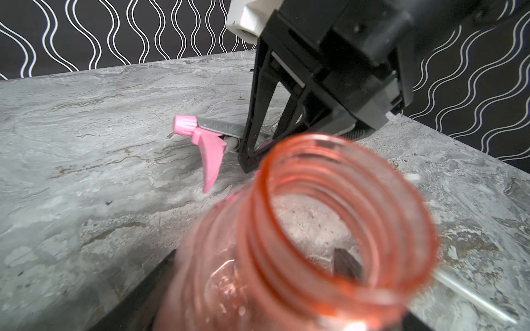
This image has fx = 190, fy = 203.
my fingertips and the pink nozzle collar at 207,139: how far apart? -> 3.2 inches, roughly.
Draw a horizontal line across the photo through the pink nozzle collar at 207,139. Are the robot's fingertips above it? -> No.
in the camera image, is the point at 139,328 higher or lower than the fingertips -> In the camera image, the point at 139,328 appears lower than the fingertips.
